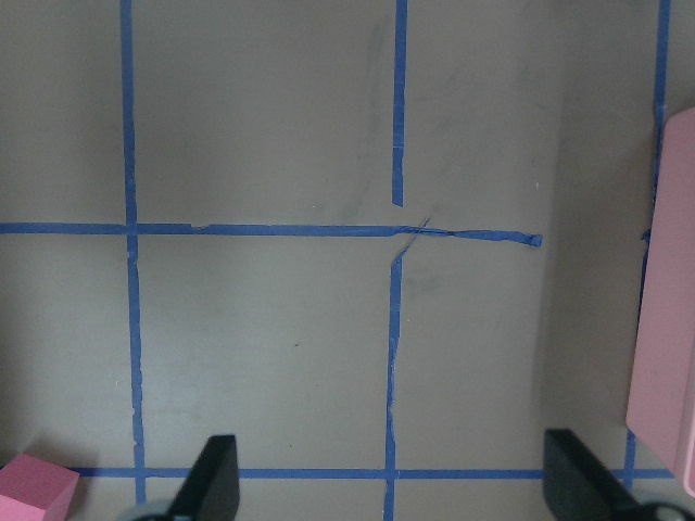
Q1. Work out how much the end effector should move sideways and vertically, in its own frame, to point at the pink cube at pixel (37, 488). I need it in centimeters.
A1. You'd move 29.3 cm left and 17.4 cm down.

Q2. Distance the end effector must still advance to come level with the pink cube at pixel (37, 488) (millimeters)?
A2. Approximately 267 mm.

